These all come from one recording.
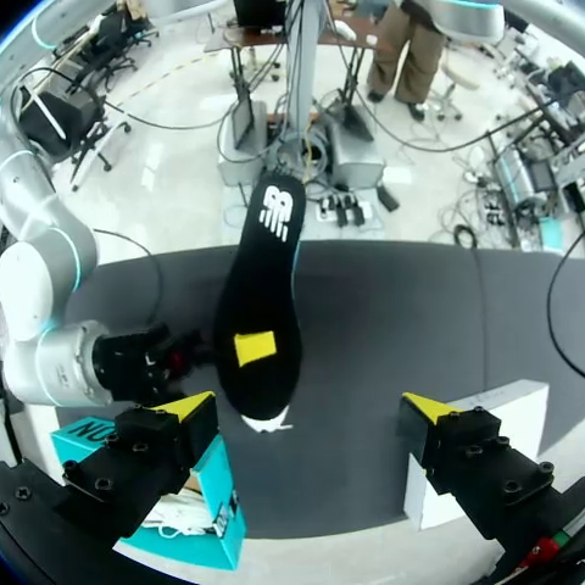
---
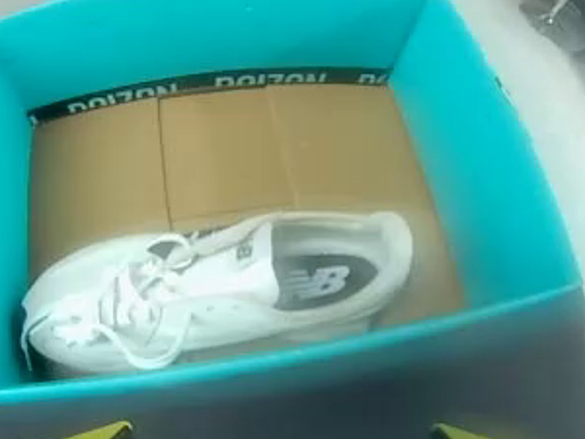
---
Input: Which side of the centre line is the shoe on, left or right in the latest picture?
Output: Left.
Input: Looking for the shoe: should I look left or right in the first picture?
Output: Right.
